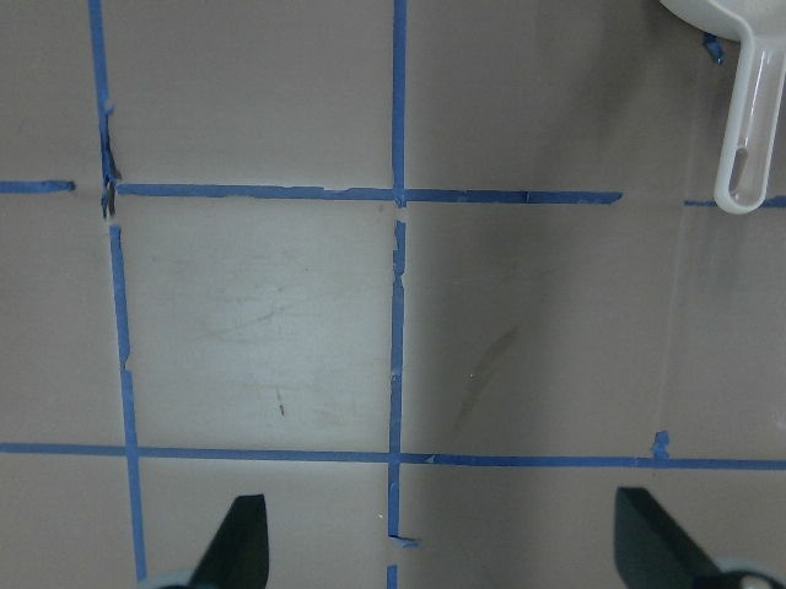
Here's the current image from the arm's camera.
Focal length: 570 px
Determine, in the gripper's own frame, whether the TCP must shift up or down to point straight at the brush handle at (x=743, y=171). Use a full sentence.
For pointing at the brush handle at (x=743, y=171), the required vertical shift in gripper coordinates is up.
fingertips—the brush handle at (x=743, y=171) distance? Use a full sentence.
The distance separating the brush handle at (x=743, y=171) from the fingertips is 357 millimetres.
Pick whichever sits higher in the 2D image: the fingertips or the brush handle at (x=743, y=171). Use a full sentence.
In the 2D image, the brush handle at (x=743, y=171) appears higher than the fingertips.
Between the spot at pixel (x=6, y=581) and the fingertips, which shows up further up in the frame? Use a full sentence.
In the frame, the fingertips appear further up.
